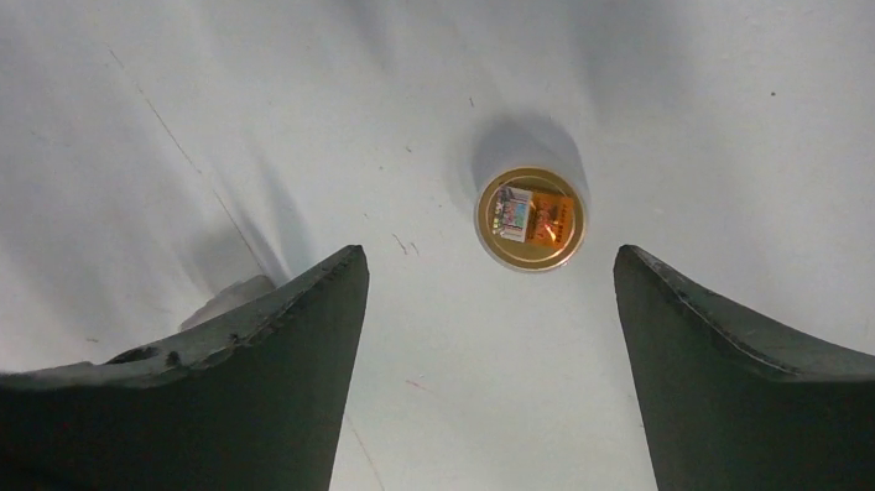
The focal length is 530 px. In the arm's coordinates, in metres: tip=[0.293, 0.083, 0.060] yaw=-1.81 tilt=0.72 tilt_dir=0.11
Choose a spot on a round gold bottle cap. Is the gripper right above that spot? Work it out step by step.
Round gold bottle cap: pixel (531, 219)
Spot straight below the gripper: (518, 227)
Error right in the picture ≈ 0.004 m
Error up in the picture ≈ 0.003 m
Picture right, in the arm's axes = (cos(yaw), sin(yaw)) = (cos(-1.81), sin(-1.81)) = (-0.237, -0.972)
Picture up, in the arm's axes = (-sin(yaw), cos(yaw)) = (0.972, -0.237)
Move = error right * picture right + error up * picture up = 0.004 * (-0.237, -0.972) + 0.003 * (0.972, -0.237) = (0.002, -0.005) m
Target = tip + move = (0.293, 0.083) + (0.002, -0.005) = (0.295, 0.078) m
Length of the move = sqrt(0.002^2 + (-0.005)^2) = 0.005 m
Lined up (within 0.02 m)? 0.005 < 0.02, so yes
